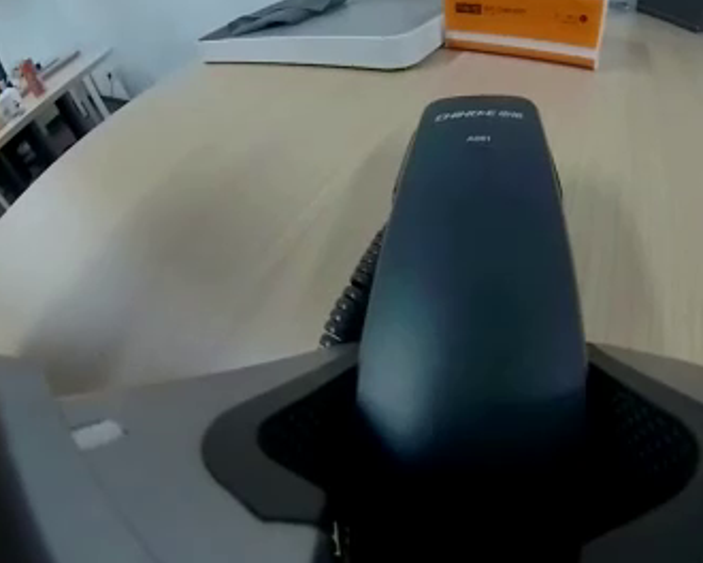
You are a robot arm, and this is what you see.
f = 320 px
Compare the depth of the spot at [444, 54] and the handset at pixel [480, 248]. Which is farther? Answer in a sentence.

Between the spot at [444, 54] and the handset at pixel [480, 248], the one lying at greater depth is the spot at [444, 54].

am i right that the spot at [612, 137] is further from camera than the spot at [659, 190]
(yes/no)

Yes

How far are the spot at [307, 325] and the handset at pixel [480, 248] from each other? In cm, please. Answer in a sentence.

In the real scene, the spot at [307, 325] and the handset at pixel [480, 248] are separated by 8.7 cm, point to point.

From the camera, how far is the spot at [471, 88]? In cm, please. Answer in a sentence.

Relative to the camera, the spot at [471, 88] sits at a depth of 21.6 cm.

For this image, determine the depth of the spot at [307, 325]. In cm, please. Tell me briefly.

The depth of the spot at [307, 325] is 15.3 cm.

